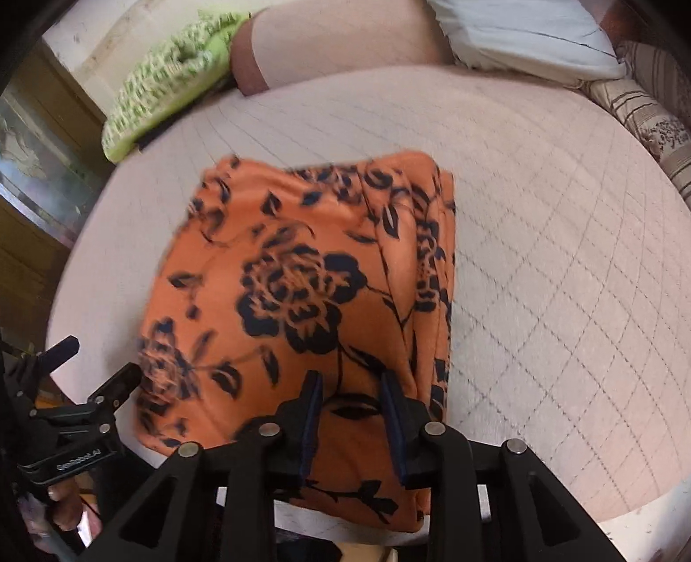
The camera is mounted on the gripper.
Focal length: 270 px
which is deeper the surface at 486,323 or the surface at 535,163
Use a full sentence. For the surface at 486,323 versus the surface at 535,163, the deeper object is the surface at 535,163.
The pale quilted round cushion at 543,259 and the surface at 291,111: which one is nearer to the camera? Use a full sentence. Comparing how far the pale quilted round cushion at 543,259 and the surface at 291,111 are from the camera, the nearer is the pale quilted round cushion at 543,259.
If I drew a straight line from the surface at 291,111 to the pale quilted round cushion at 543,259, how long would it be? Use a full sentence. The distance of the surface at 291,111 from the pale quilted round cushion at 543,259 is about 41.3 cm.
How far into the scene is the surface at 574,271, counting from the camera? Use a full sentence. The distance from the camera to the surface at 574,271 comes out to 15.5 cm.
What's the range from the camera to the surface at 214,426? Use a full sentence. From the viewpoint of this photo, the surface at 214,426 is 12.7 cm away.
